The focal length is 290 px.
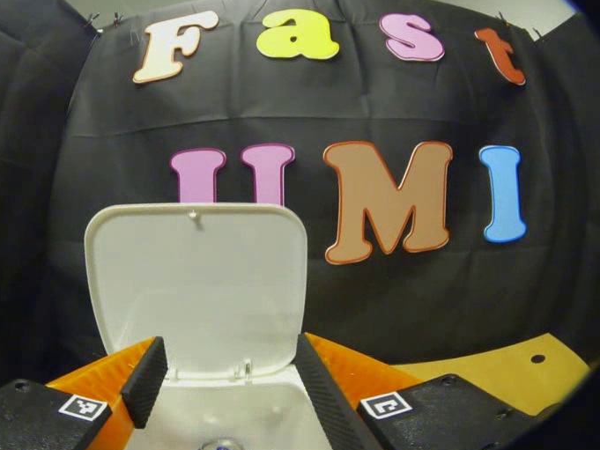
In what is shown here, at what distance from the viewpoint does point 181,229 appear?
0.21m

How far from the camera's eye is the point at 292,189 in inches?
25.59

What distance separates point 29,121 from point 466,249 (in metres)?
1.19

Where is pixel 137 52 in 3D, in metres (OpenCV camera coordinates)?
(-0.476, -0.622, 0.601)

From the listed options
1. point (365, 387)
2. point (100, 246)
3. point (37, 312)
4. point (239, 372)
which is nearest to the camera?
point (365, 387)

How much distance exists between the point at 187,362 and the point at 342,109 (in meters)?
0.65

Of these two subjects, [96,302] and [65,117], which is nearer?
[96,302]

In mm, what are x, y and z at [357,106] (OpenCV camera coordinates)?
(156, -323, 622)

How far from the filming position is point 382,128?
62.1 centimetres

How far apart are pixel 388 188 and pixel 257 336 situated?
0.50 metres

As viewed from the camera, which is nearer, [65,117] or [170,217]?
[170,217]

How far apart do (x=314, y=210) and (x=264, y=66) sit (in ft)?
1.47

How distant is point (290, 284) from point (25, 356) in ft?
2.70

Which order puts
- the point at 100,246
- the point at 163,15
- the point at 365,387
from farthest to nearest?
1. the point at 163,15
2. the point at 100,246
3. the point at 365,387

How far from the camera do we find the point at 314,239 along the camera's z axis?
65.8 cm

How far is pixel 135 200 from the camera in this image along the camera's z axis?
62.6 cm

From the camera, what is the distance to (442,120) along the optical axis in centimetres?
59.8

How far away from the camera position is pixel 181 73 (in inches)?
24.34

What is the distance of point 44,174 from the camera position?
514 mm

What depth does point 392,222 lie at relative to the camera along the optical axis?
0.64 meters

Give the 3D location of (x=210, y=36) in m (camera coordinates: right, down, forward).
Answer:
(-0.226, -0.629, 0.610)

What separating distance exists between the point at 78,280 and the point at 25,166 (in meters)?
0.40

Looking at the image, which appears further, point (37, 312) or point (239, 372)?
point (37, 312)
